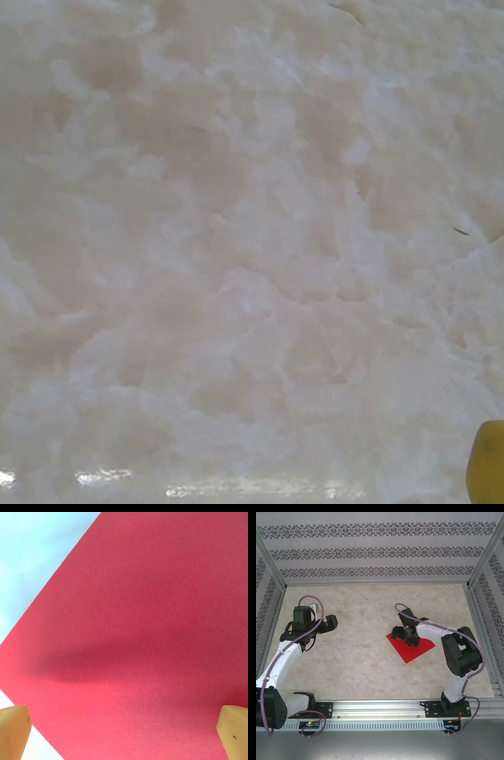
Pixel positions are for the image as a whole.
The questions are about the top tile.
Prompt: What's nearer the camera in this picture, the spot at (x=243, y=119) or the spot at (x=57, y=346)?
Response: spot at (x=57, y=346)

Prompt: Please report how much more distance separates the camera from the spot at (x=480, y=252) than from the spot at (x=33, y=337). In centimeters, please.
Response: 14.0

Prompt: depth from camera for the spot at (x=299, y=295)
In centimeters, please.
Response: 31.8

Prompt: how far the spot at (x=480, y=252) from the spot at (x=399, y=114)
In centimeters, please.
Response: 9.8

